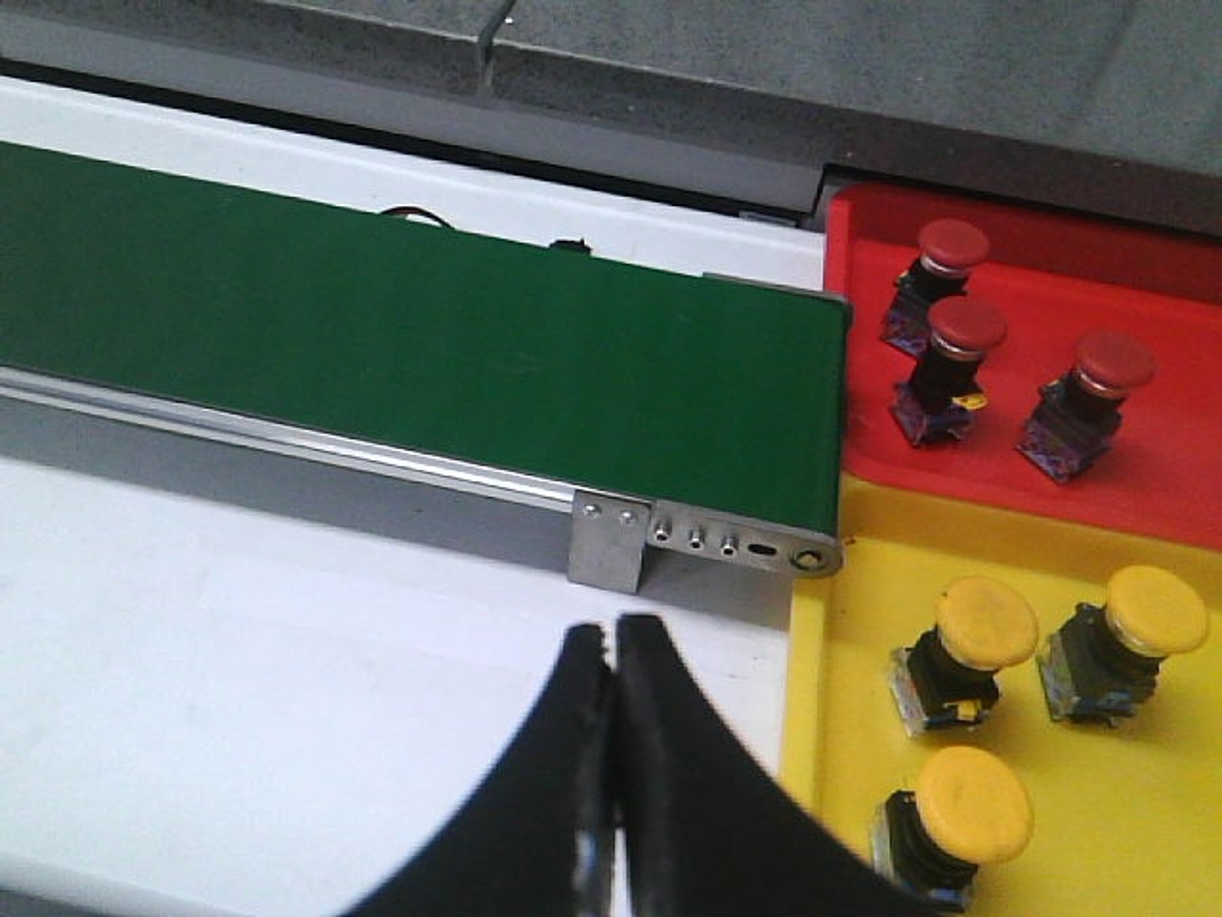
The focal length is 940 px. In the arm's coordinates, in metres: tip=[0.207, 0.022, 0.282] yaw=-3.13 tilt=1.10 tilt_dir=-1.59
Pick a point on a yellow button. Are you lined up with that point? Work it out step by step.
Yellow button: at (974, 807)
Spot straight below the gripper: below the picture
Offset right in the picture ≈ 0.126 m
Offset up in the picture ≈ 0.064 m
Picture right, in the arm's axes = (cos(yaw), sin(yaw)) = (cos(-3.13), sin(-3.13)) = (-1.000, -0.012)
Picture up, in the arm's axes = (-sin(yaw), cos(yaw)) = (0.012, -1.000)
Move = offset right · picture right + offset up · picture up = 0.126 · (-1.000, -0.012) + 0.064 · (0.012, -1.000) = (-0.125, -0.066) m
Goal = tip + move = (0.207, 0.022) + (-0.125, -0.066) = (0.082, -0.044) m
Distance to move = √((-0.125)² + (-0.066)²) = 0.141 m
Lined up (within 0.02 m)? 0.141 ≥ 0.02, so no
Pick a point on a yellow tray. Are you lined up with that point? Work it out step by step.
Yellow tray: at (1127, 797)
Spot straight below the gripper: below the picture
Offset right in the picture ≈ 0.225 m
Offset up in the picture ≈ 0.099 m
Picture right, in the arm's axes = (cos(yaw), sin(yaw)) = (cos(-3.13), sin(-3.13)) = (-1.000, -0.012)
Picture up, in the arm's axes = (-sin(yaw), cos(yaw)) = (0.012, -1.000)
Move = offset right · picture right + offset up · picture up = 0.225 · (-1.000, -0.012) + 0.099 · (0.012, -1.000) = (-0.224, -0.102) m
Goal = tip + move = (0.207, 0.022) + (-0.224, -0.102) = (-0.017, -0.080) m
Distance to move = √((-0.224)² + (-0.102)²) = 0.246 m
Lined up (within 0.02 m)? 0.246 ≥ 0.02, so no
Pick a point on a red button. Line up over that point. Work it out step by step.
Red button: at (951, 243)
Spot straight below the gripper: below the picture
Offset right in the picture ≈ 0.192 m
Offset up in the picture ≈ 0.361 m
Picture right, in the arm's axes = (cos(yaw), sin(yaw)) = (cos(-3.13), sin(-3.13)) = (-1.000, -0.012)
Picture up, in the arm's axes = (-sin(yaw), cos(yaw)) = (0.012, -1.000)
Move = offset right · picture right + offset up · picture up = 0.192 · (-1.000, -0.012) + 0.361 · (0.012, -1.000) = (-0.188, -0.363) m
Goal = tip + move = (0.207, 0.022) + (-0.188, -0.363) = (0.019, -0.341) m
Distance to move = √((-0.188)² + (-0.363)²) = 0.409 m
Lined up already (within 0.02 m)? 0.409 ≥ 0.02, so no
